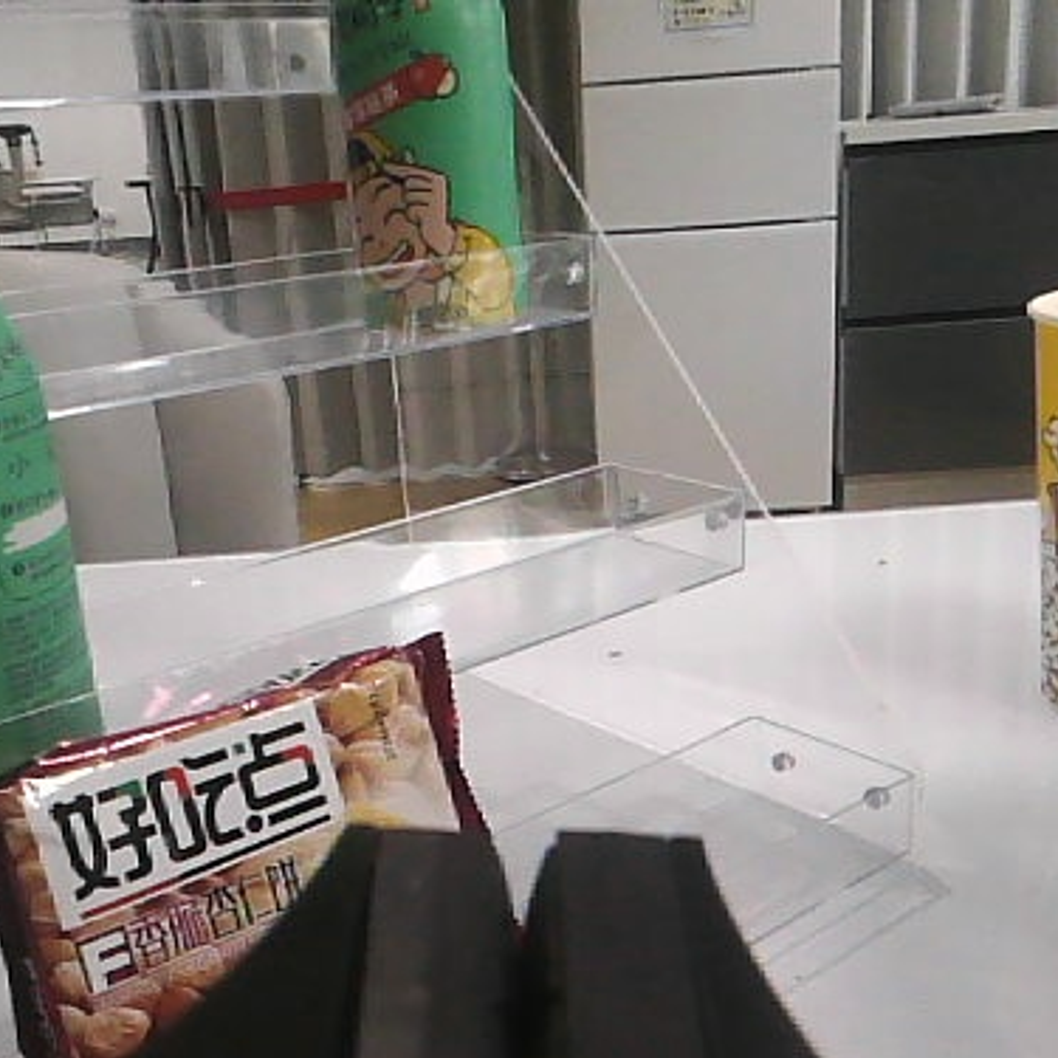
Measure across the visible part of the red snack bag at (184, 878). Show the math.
Physical size ≈ 13.1 cm
Endpoints: (2, 944), (464, 779)
Apparent size = sqrt((464 - 2)^2 + (944 - 779)^2) = 491 px
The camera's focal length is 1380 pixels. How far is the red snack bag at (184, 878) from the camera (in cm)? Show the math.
Distance = focal length * physical size / apparent size = 1380 * 13.1 / 491 = 36.8 cm
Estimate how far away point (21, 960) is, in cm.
33.3
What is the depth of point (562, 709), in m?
0.667
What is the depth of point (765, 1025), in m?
0.089
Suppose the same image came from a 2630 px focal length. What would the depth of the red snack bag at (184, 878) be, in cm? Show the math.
Distance = focal length * physical size / apparent size = 2630 * 13.1 / 491 = 70.2 cm
